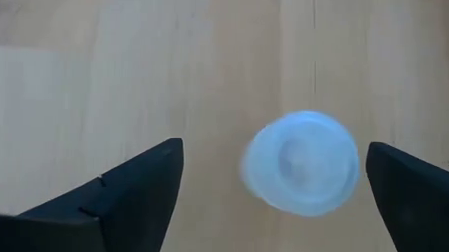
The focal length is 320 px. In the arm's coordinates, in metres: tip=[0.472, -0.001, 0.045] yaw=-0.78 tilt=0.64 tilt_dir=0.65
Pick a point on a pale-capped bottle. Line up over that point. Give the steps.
Pale-capped bottle: at (301, 163)
Spot straight below the gripper: (276, 156)
Error right in the picture ≈ 0.004 m
Error up in the picture ≈ -0.004 m
Picture right, in the arm's axes = (cos(yaw), sin(yaw)) = (cos(-0.78), sin(-0.78)) = (0.711, -0.703)
Picture up, in the arm's axes = (-sin(yaw), cos(yaw)) = (0.703, 0.711)
Move = error right * picture right + error up * picture up = 0.004 * (0.711, -0.703) + (-0.004) * (0.703, 0.711) = (0.000, -0.006) m
Target = tip + move = (0.472, -0.001) + (0.000, -0.006) = (0.472, -0.007) m
Distance to move = sqrt(0.000^2 + (-0.006)^2) = 0.006 m
Lined up to begin with (within 0.02 m)? 0.006 < 0.02, so yes
